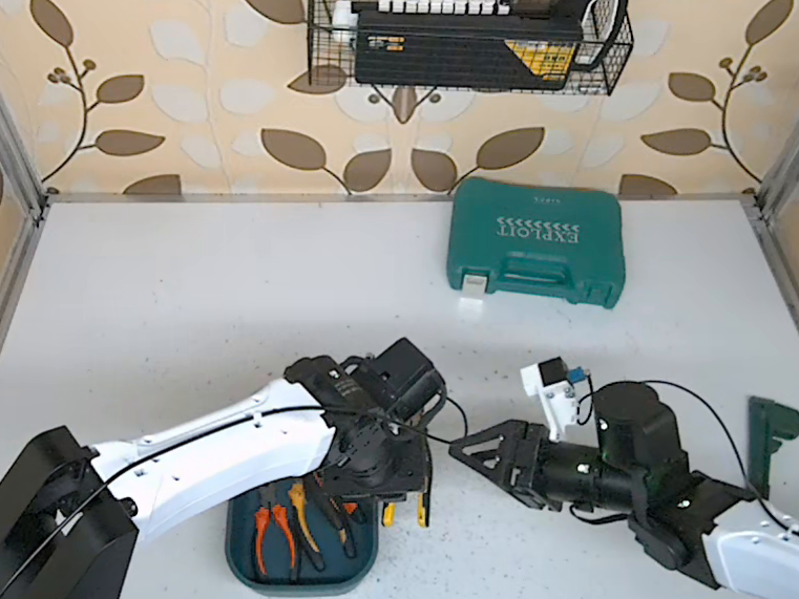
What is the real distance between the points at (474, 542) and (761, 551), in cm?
37.3
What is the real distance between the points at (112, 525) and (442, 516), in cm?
53.9
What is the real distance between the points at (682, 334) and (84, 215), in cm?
91.8
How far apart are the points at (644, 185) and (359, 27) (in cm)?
63.0
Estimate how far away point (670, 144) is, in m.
1.188
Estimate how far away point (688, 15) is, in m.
1.004
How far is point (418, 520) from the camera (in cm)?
79.8
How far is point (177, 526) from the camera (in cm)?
50.5
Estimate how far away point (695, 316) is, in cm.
110.2
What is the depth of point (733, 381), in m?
1.021
